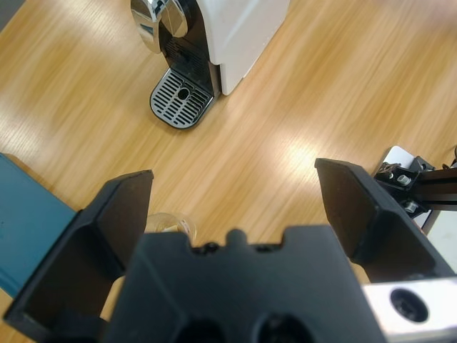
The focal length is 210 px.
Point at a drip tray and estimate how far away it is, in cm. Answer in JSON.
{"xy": [180, 101], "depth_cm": 32.8}
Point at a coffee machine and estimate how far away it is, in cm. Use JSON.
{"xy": [211, 41], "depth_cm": 20.7}
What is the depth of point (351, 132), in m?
0.355
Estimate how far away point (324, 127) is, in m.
0.355
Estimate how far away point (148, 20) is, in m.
0.186
